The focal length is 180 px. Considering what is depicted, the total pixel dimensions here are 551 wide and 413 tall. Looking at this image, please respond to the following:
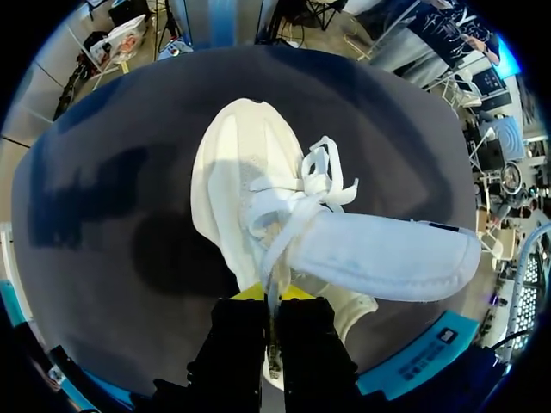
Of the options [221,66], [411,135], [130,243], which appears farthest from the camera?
[411,135]

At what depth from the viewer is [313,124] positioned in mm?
218

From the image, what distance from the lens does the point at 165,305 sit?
18.0 centimetres

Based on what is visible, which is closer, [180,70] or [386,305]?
[180,70]

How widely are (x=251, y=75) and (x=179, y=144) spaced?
0.14 meters

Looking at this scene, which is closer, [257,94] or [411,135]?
[257,94]

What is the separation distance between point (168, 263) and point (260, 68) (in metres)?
0.29

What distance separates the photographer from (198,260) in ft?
0.62

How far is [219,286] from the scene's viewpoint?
0.19m

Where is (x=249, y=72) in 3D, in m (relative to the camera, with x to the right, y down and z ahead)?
(-0.035, -0.198, 0.204)

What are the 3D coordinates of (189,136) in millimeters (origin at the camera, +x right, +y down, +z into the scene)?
(-102, -90, 190)

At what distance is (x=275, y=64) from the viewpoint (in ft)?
0.69

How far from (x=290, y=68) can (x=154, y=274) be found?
0.34 m

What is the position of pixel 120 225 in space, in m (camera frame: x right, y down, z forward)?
(-0.196, 0.019, 0.172)

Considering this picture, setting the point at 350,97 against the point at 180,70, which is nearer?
the point at 180,70

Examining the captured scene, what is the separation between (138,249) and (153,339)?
0.14 m

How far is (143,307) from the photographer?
0.570 feet

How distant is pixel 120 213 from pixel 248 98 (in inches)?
8.84

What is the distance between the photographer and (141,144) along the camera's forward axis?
17.8cm

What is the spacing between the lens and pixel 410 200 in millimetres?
250

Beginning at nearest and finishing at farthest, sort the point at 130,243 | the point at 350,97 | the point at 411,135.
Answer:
1. the point at 130,243
2. the point at 350,97
3. the point at 411,135

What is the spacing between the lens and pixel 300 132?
215 mm

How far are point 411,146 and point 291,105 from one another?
239mm
